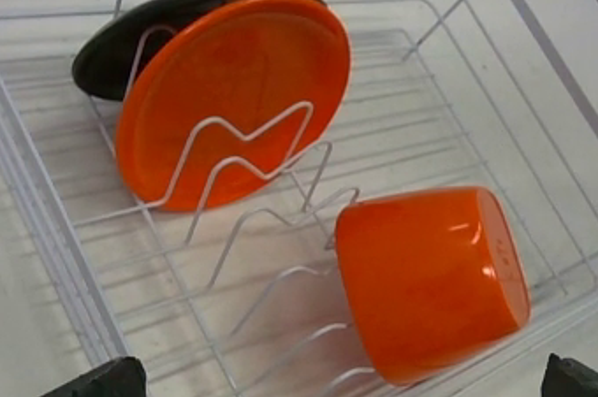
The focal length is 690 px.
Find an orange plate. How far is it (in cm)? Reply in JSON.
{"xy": [262, 55], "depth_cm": 36.8}
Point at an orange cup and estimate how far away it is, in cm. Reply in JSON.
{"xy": [435, 285], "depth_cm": 35.1}
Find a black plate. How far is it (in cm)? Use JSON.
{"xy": [102, 65], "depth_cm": 35.4}
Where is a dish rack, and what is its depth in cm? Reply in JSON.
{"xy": [224, 297], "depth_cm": 42.1}
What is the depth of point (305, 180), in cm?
49.3
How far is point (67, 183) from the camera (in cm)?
39.9
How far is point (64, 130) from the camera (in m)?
0.411
